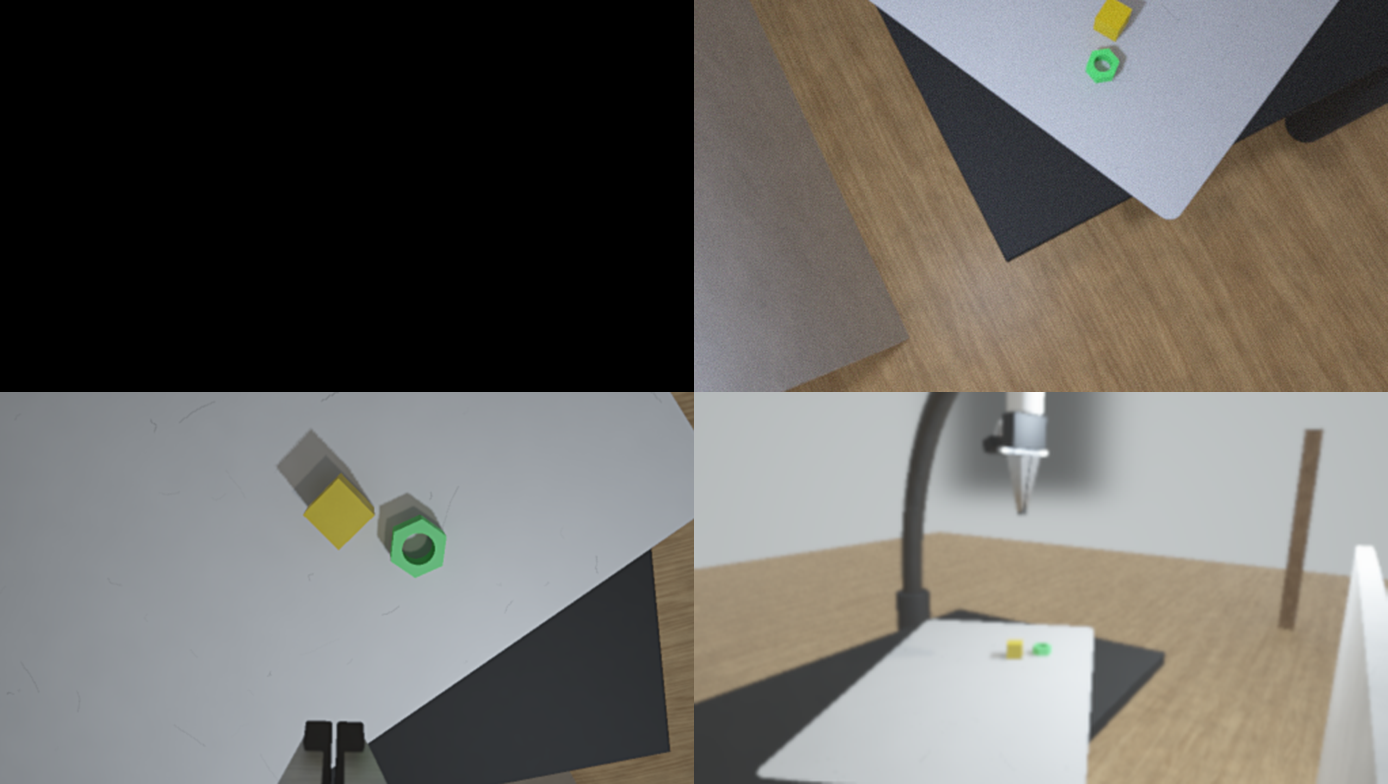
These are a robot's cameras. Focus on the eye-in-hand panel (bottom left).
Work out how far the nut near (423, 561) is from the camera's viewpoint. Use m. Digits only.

0.365

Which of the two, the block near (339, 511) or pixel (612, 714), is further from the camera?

pixel (612, 714)

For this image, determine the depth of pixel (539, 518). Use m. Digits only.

0.367

